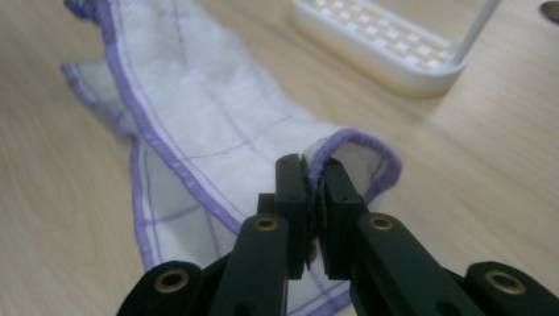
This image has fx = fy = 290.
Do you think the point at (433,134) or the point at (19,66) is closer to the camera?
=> The point at (433,134)
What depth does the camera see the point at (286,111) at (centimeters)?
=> 20.4 centimetres
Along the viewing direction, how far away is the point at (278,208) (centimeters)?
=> 7.6 centimetres
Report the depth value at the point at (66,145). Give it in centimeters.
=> 20.7 centimetres
